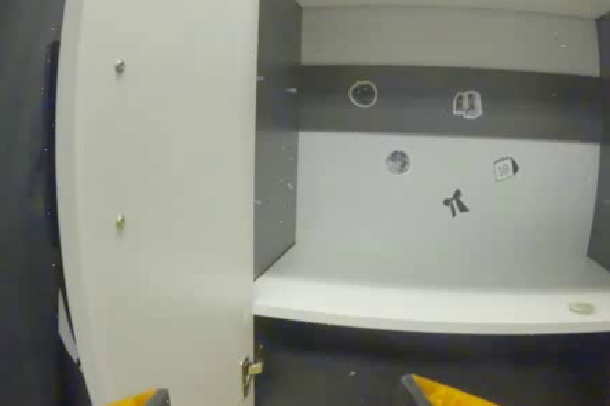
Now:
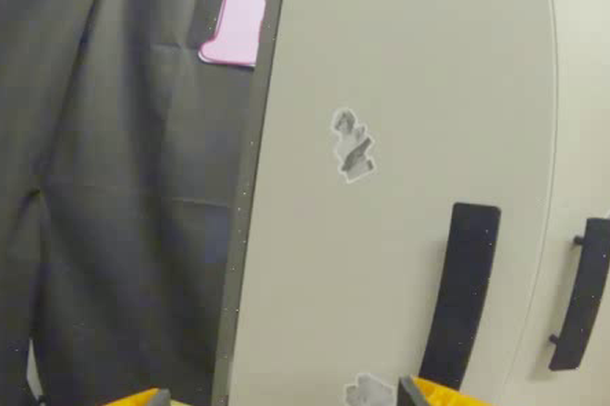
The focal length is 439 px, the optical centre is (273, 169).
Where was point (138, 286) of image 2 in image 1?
hidden
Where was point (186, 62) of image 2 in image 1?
hidden
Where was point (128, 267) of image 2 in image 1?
hidden
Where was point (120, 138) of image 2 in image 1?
hidden
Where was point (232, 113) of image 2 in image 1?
hidden
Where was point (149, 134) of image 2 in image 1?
hidden
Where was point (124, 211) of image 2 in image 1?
hidden
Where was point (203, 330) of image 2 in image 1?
hidden
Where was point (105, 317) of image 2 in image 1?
hidden
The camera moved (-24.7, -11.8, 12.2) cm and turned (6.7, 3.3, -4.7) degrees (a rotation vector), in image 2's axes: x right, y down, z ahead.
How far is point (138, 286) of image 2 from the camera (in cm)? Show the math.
Match in image 1: hidden, so can't triangulate
Depth: about 101.0 cm
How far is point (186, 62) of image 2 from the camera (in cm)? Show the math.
Match in image 1: hidden, so can't triangulate
Depth: about 104.5 cm
